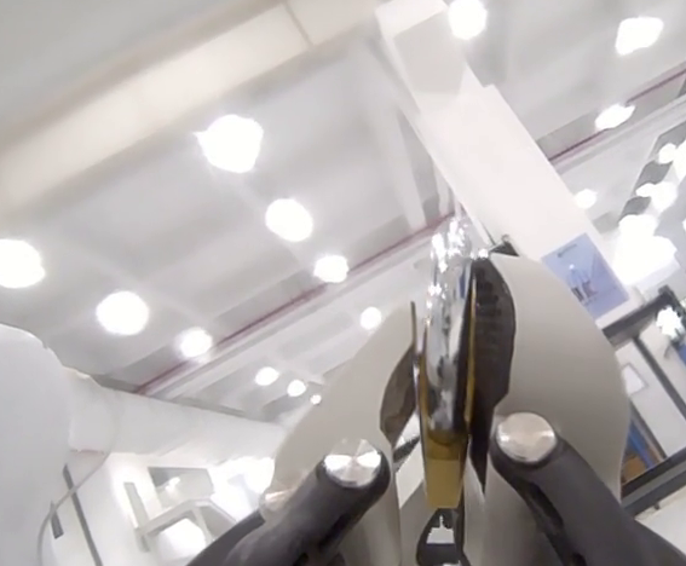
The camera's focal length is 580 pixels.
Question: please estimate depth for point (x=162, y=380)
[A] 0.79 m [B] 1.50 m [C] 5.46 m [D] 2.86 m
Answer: C

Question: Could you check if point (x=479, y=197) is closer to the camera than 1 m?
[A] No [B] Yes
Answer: A

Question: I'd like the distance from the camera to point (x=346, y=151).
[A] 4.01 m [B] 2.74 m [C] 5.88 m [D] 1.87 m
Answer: A

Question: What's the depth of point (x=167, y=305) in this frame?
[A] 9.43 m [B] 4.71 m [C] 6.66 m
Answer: B

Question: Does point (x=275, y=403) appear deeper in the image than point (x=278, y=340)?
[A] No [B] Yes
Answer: B

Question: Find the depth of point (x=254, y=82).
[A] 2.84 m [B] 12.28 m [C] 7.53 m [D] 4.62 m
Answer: A

